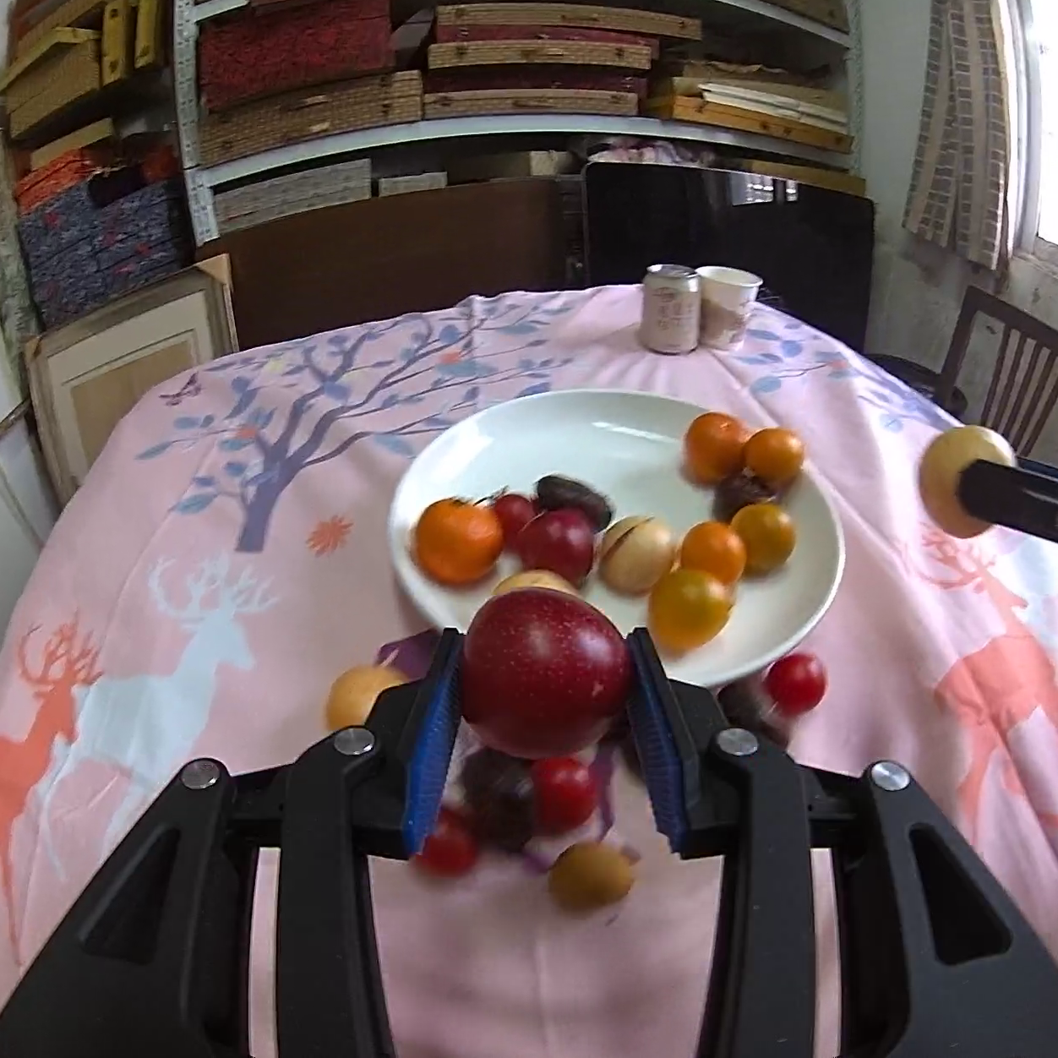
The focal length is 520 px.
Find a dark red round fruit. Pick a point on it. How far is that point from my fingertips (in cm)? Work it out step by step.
Where the fingertips would meet: at (542, 652), depth: about 13.1 cm
Dark red round fruit: at (547, 668), depth: about 9.9 cm
Ahead = object depth - fingertip depth = 9.9 - 13.1 = -3.2 cm
Right of the fingertips: about 0.1 cm
Down from the fingertips: about -0.5 cm
Total distance = sqrt(ahead^2 + right^2 + down^2) = sqrt((-3.2)^2 + 0.1^2 + (-0.5)^2) = 3.2 cm
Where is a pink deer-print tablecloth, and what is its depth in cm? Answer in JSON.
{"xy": [128, 635], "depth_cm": 24.0}
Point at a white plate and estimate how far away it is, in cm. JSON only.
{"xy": [618, 433], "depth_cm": 38.1}
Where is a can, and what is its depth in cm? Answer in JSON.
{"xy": [668, 307], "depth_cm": 50.6}
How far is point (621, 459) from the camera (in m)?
0.367
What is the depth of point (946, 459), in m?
0.136
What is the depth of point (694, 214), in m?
1.111
